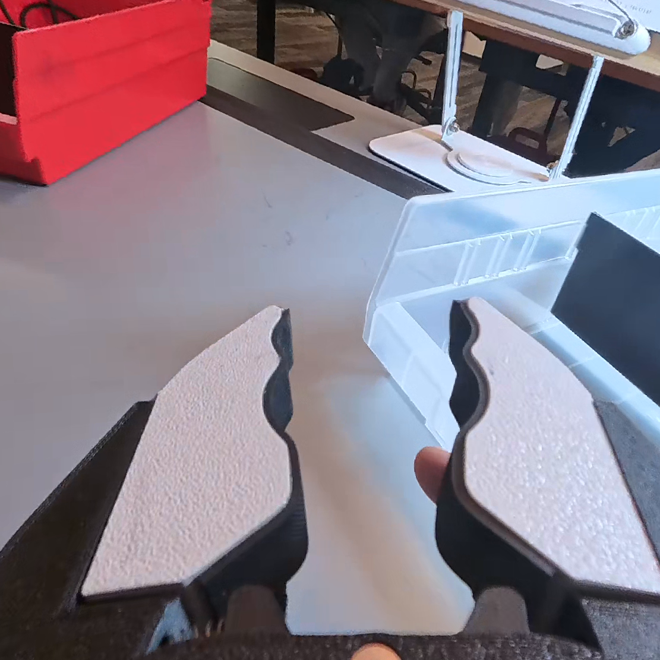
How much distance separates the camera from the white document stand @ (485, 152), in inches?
21.9
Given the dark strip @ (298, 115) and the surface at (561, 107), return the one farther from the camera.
surface at (561, 107)
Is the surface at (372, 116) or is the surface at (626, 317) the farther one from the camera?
surface at (372, 116)
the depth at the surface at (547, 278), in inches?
11.5
